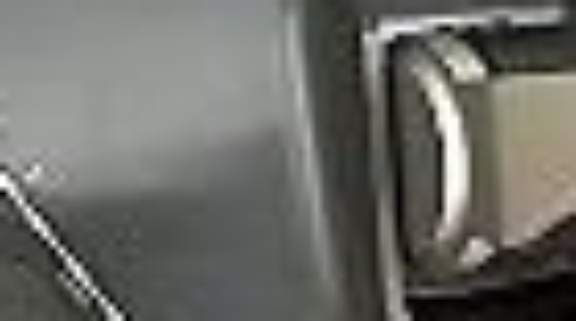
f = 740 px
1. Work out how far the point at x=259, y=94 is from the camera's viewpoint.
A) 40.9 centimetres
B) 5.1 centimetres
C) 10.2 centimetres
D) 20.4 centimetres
A
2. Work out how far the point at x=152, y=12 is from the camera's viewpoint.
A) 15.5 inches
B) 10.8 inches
A
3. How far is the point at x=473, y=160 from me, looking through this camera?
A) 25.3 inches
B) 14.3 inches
B
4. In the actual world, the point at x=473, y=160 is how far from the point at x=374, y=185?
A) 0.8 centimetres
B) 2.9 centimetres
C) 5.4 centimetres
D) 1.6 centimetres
C
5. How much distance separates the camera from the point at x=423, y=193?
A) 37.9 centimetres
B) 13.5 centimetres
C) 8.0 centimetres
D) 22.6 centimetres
A
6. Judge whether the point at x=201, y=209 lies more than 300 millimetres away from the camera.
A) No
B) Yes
B
